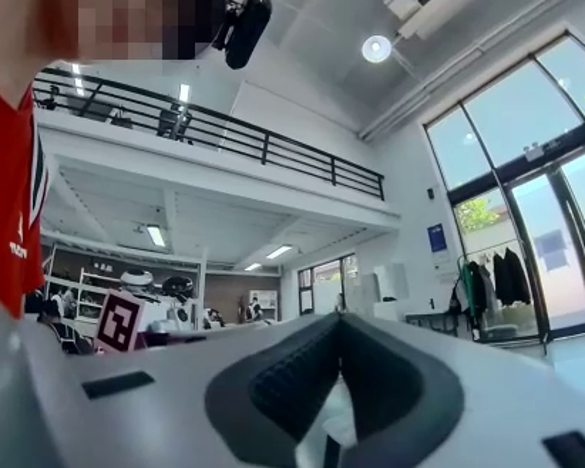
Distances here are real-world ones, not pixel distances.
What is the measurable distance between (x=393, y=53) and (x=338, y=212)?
331.9 centimetres

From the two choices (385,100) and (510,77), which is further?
(385,100)

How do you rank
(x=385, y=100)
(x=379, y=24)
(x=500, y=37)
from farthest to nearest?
(x=385, y=100) > (x=379, y=24) > (x=500, y=37)

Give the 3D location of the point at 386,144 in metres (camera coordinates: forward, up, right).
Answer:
(4.369, 2.093, 2.139)

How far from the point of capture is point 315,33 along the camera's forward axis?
3296 millimetres

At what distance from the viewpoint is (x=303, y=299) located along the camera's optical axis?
282.10 inches

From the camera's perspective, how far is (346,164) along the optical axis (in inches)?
155.63

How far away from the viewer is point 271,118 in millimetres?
3781

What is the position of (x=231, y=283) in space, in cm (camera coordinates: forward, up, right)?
(742.1, -168.9, -208.9)

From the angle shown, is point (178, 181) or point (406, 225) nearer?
point (178, 181)

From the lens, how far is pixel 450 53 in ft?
8.582

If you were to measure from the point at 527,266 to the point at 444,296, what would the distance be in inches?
52.74

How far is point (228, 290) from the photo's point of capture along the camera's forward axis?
288.51 inches

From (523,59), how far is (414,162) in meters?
3.034

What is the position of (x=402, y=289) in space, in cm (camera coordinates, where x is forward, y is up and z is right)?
(351.0, -105.8, 192.3)

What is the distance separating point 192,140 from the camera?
305.5 centimetres

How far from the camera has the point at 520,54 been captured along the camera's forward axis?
5.116ft

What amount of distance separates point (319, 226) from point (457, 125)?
11.498 ft

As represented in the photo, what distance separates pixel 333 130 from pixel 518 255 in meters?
4.299

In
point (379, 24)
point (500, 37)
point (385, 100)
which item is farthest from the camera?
point (385, 100)

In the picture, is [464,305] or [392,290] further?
[392,290]

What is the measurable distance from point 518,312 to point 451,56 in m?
4.887

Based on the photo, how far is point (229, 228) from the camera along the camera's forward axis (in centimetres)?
444.6
